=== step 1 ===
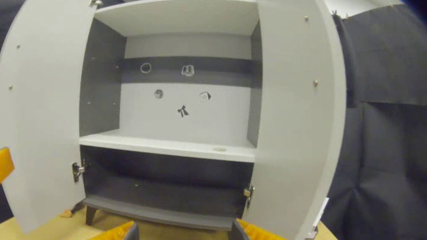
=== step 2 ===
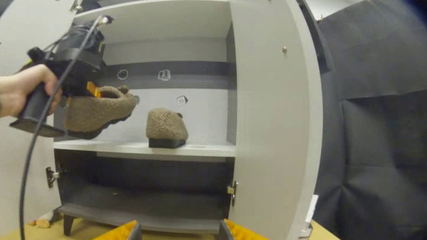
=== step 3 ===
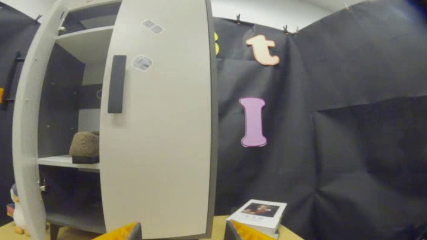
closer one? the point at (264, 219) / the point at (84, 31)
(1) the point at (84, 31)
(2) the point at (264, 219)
(1)
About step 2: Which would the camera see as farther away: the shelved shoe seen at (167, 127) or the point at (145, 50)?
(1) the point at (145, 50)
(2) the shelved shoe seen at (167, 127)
(1)
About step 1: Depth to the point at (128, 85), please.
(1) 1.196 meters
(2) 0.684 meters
(2)
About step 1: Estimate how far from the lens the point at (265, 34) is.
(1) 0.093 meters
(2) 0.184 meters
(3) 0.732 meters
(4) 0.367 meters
(4)
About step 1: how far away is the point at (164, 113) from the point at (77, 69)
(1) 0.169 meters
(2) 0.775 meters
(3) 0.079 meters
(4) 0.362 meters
(4)
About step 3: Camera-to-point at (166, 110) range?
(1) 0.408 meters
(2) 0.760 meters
(1)
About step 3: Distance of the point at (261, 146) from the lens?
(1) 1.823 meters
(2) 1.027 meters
(2)
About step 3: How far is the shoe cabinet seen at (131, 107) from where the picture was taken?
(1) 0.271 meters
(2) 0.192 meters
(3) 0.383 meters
(3)
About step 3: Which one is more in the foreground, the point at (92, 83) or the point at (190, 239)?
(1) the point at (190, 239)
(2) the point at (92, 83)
(1)
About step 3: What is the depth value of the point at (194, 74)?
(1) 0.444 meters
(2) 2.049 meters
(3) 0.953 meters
(1)
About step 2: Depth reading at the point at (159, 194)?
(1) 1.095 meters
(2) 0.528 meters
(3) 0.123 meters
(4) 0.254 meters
(2)
